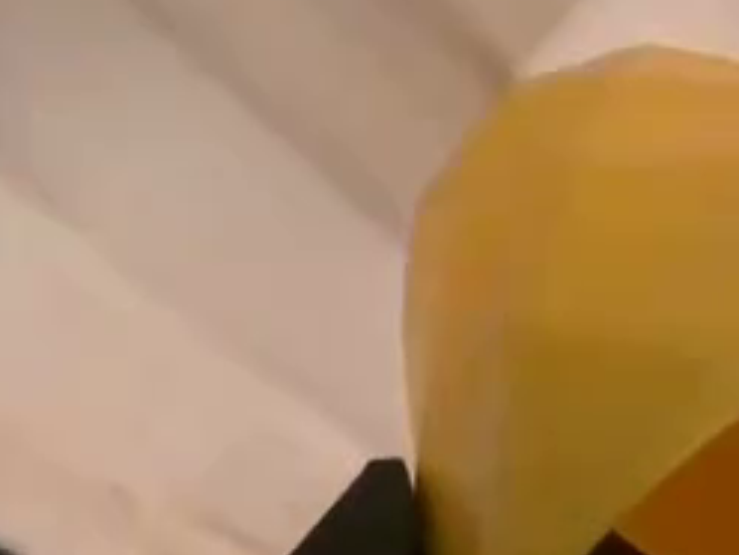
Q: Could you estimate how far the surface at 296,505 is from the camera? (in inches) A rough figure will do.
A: 11 inches
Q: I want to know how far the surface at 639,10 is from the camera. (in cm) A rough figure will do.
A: 22 centimeters
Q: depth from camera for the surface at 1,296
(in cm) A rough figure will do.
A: 23 centimeters
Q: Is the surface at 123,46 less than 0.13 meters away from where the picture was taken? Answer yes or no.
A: No
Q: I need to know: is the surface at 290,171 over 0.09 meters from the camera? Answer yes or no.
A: Yes
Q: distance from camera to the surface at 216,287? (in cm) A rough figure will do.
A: 23 centimeters
